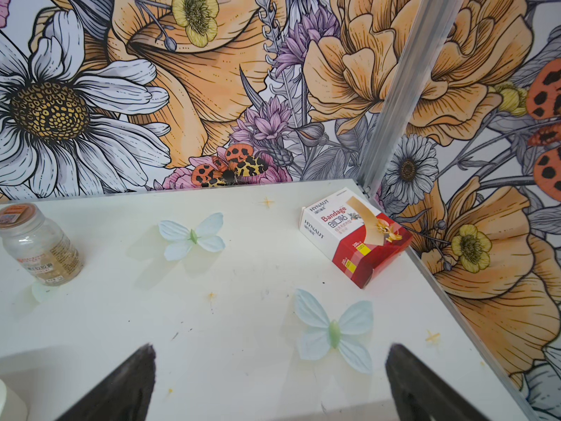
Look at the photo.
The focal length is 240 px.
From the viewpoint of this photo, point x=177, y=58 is 0.342 metres away.
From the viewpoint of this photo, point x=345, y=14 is 0.360 metres away.
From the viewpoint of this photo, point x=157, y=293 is 0.293 metres away.
